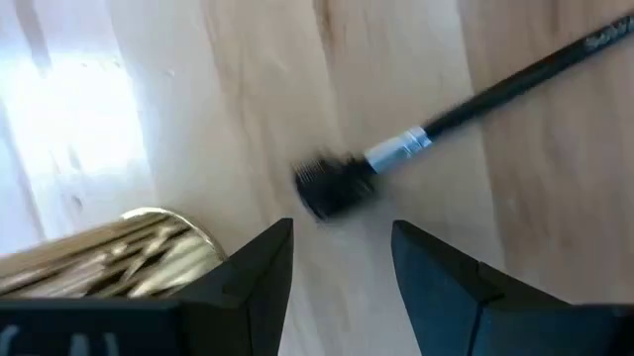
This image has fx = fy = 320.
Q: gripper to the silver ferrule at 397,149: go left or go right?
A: right
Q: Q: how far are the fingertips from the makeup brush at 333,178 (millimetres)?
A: around 21 millimetres
